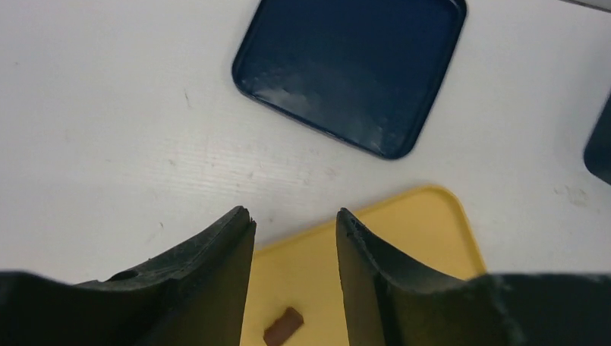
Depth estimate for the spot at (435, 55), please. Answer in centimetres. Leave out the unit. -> 33.1
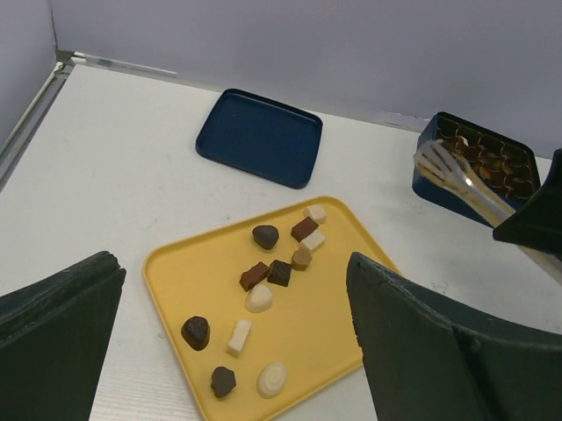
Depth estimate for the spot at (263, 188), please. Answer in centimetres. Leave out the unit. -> 56.5
